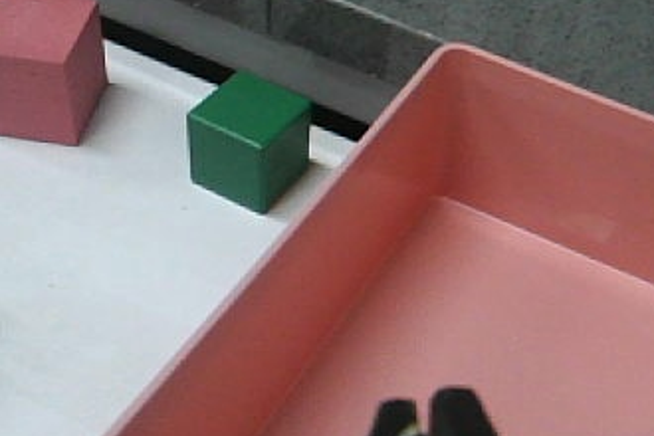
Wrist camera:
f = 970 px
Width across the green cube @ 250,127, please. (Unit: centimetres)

Around 7.3cm

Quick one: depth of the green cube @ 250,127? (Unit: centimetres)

Around 51.0cm

